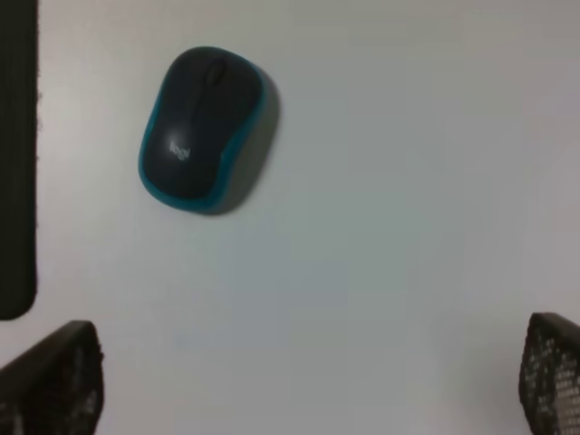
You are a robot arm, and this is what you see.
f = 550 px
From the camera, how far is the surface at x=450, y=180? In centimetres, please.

Around 34.7 centimetres.

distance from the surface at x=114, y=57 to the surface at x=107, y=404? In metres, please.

It's about 0.218 metres.

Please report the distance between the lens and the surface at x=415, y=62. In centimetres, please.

About 35.1 centimetres from the camera.

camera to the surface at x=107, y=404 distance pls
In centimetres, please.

Roughly 34.7 centimetres from the viewpoint.

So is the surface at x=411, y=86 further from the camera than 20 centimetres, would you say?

yes

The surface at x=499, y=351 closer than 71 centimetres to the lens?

yes

